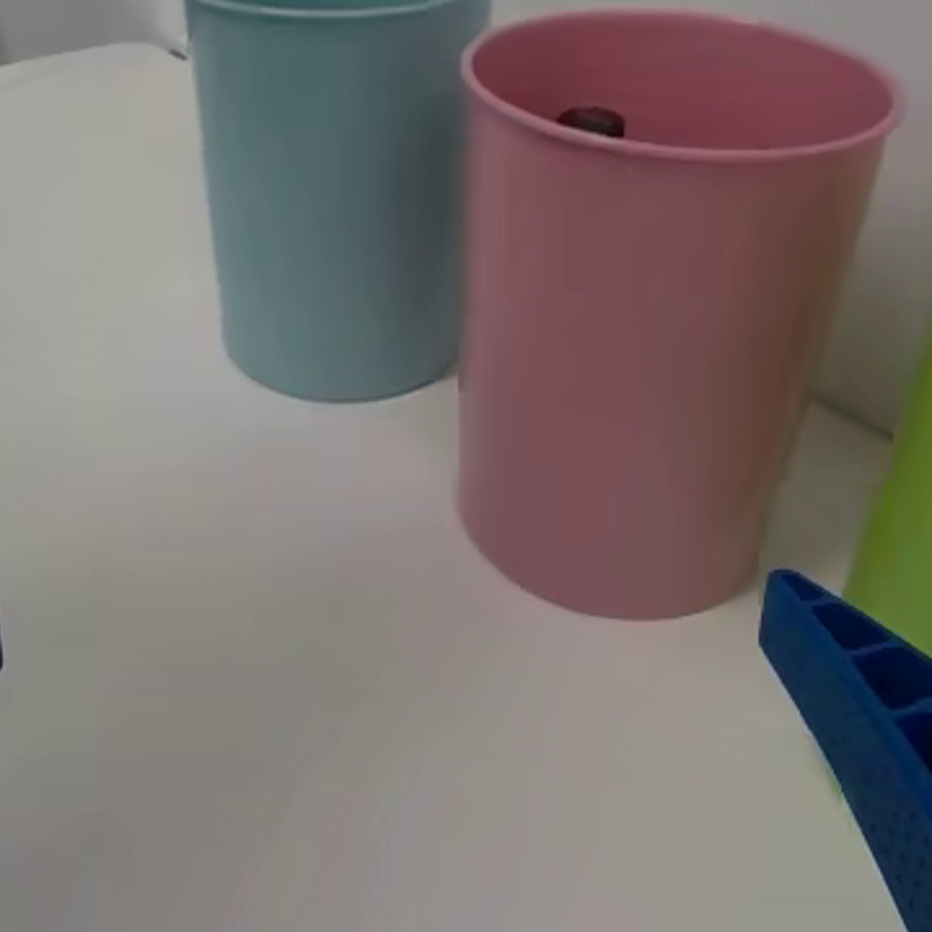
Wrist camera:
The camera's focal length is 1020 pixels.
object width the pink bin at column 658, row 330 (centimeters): 13.9
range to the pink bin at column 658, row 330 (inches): 14.2
